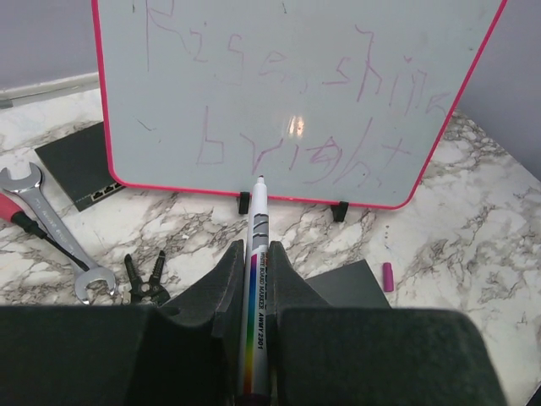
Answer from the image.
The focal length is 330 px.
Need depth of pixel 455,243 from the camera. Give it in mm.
Somewhere near 515 millimeters.
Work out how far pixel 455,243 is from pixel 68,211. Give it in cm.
Best guess: 55.3 centimeters.
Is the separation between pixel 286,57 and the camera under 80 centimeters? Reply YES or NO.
YES
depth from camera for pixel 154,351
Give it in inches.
Pixel 154,351 sits about 1.3 inches away.
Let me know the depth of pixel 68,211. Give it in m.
Roughly 0.413 meters.
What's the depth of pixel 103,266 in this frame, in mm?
386 millimeters or so.
